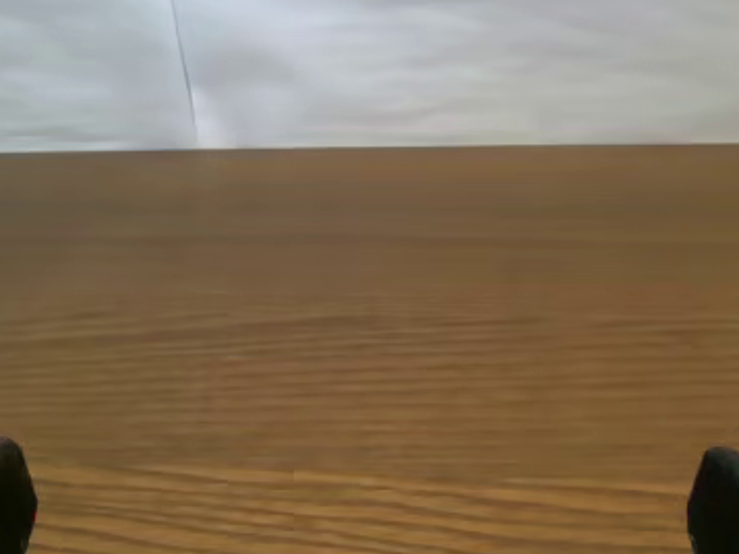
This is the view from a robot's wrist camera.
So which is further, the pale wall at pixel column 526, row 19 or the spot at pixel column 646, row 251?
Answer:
pale wall at pixel column 526, row 19
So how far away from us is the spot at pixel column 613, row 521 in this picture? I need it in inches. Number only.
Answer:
11.3
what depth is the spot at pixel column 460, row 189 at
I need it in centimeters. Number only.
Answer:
55.8
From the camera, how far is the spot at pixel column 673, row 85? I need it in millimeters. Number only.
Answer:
586
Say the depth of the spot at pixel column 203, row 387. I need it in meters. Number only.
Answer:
0.370
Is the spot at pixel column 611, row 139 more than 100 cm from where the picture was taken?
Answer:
Nope.
